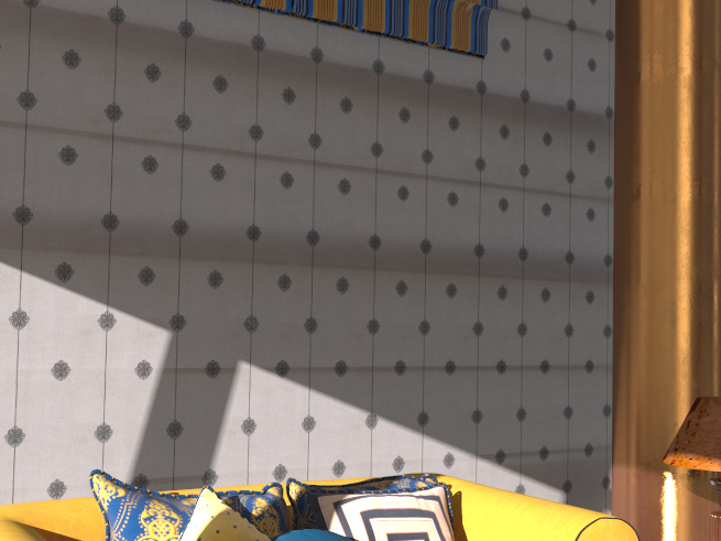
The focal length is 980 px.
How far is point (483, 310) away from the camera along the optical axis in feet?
17.4

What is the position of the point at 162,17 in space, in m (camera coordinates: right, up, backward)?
(-0.88, 1.13, -4.49)

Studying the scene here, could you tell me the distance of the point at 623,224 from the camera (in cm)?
380

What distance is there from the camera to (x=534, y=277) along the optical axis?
18.0 feet

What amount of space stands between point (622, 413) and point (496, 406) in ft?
5.27

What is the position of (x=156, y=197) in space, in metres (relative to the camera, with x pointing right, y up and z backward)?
(-0.90, 0.32, -4.44)

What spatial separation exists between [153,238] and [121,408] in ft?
2.46

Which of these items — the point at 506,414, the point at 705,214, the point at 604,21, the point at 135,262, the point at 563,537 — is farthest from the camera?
the point at 604,21

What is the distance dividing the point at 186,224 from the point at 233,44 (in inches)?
34.6

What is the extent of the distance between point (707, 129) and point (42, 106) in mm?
2706

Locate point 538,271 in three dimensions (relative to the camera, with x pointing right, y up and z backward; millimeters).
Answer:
(1018, -6, -5512)

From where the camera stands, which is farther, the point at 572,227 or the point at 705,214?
the point at 572,227

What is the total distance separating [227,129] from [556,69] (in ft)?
6.88

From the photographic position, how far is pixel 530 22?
556 centimetres

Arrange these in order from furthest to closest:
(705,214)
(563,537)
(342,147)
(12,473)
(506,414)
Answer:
(506,414)
(342,147)
(12,473)
(705,214)
(563,537)

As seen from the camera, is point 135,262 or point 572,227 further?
point 572,227

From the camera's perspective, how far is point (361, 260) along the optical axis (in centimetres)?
494

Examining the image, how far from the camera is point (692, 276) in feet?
11.8

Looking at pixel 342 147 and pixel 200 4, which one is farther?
pixel 342 147

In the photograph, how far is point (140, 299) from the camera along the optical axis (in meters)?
4.38

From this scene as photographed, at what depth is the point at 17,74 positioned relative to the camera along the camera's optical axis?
13.7ft

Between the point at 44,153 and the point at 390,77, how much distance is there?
5.81 ft

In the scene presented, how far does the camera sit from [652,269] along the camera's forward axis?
3.67 m
